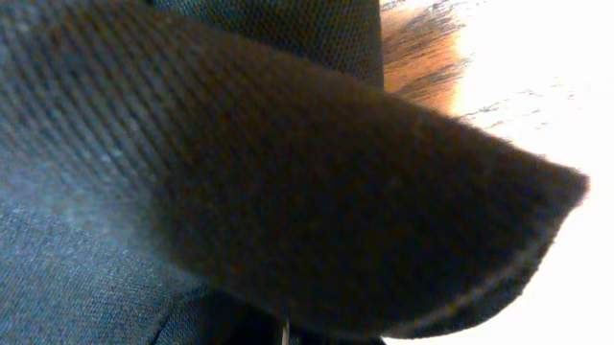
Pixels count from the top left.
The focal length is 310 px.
**Question:** Let me check the distance from pixel (181,252) to pixel (510,103). (in centimeters) Leave out the unit.
**Answer:** 8.1

**Question:** Let me check the distance from pixel (182,58) to pixel (310,127). (in centimeters) Leave out the unit.
**Answer:** 2.6

**Question:** Let me check the distance from pixel (25,312) to pixel (471,171). (in centimeters) Leave out the unit.
**Answer:** 12.1

**Question:** What's the range from the camera to pixel (25,312) in centimeters? Leave out the unit.
**Answer:** 8.8

